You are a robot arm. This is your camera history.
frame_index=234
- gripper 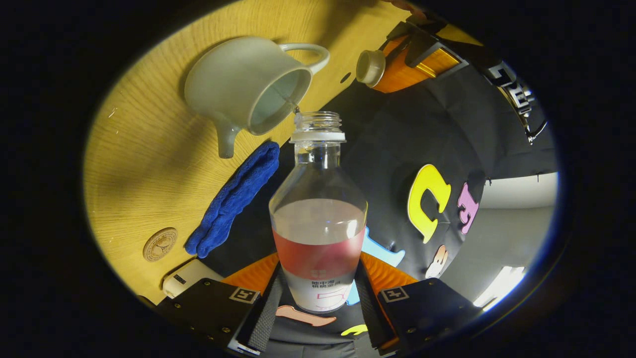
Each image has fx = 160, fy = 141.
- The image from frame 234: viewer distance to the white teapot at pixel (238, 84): 5.9 cm.
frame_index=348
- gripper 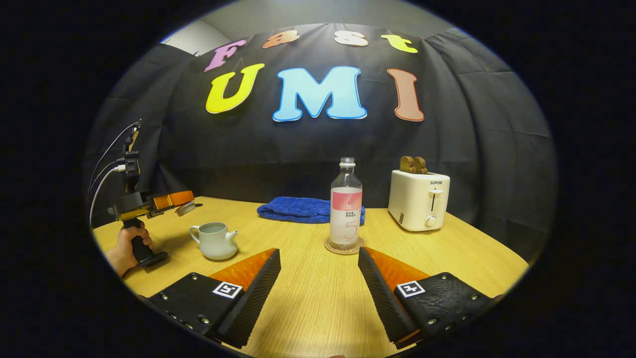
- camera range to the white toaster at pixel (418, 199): 31.9 cm.
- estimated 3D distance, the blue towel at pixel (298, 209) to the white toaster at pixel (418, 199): 33.4 cm.
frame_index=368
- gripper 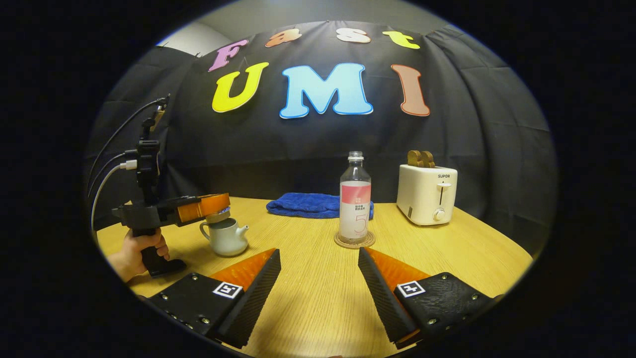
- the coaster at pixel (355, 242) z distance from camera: 29.1 cm.
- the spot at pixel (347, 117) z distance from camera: 53.2 cm.
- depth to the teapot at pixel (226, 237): 22.7 cm.
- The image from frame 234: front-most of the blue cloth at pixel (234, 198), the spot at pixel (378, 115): The blue cloth at pixel (234, 198).
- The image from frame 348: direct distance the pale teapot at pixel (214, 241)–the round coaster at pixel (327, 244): 22.5 cm.
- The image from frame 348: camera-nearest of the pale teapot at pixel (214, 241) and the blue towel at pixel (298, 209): The pale teapot.
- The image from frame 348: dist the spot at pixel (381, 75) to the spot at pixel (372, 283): 79.1 cm.
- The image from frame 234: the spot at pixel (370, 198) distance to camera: 48.2 cm.
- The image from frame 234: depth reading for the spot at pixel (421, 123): 51.2 cm.
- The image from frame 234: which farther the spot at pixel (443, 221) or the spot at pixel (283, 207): The spot at pixel (443, 221).
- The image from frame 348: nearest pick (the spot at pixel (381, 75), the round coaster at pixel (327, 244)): The round coaster at pixel (327, 244).
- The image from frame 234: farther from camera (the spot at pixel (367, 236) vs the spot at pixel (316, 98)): The spot at pixel (367, 236).
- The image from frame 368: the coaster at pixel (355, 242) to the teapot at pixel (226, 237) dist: 24.3 cm.
